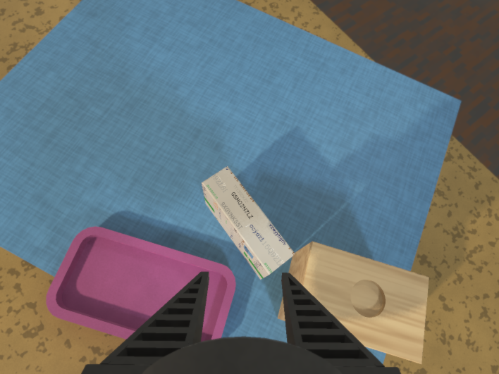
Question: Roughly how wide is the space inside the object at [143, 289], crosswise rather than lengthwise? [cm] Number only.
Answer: 4.9

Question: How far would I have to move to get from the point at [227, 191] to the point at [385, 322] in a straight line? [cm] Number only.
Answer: 11.7

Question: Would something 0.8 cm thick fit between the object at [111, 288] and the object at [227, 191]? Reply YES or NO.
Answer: YES

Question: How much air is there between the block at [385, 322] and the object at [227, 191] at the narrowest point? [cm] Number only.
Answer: 0.7

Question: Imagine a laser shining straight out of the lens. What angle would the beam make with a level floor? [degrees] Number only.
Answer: 70

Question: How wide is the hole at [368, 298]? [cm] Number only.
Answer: 2.0

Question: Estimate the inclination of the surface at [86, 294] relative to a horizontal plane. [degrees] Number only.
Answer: 0

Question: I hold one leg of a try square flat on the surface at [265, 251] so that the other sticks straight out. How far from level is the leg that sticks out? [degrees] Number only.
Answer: 90

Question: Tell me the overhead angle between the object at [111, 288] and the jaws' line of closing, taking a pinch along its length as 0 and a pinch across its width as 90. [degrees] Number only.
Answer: 15

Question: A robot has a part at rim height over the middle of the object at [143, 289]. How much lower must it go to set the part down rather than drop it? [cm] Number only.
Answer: 0.8

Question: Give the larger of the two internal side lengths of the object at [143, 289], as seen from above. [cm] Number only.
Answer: 10.4

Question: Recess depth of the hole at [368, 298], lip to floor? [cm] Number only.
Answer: 0.4

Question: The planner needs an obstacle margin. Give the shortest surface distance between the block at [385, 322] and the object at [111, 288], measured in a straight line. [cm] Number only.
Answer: 3.4

